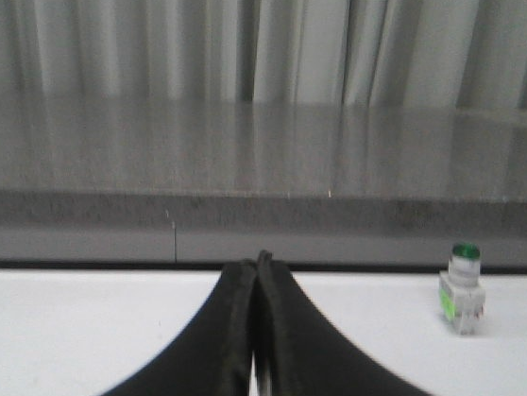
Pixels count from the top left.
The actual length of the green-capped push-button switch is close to 0.089 m.
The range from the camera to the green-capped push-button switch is 0.436 m.
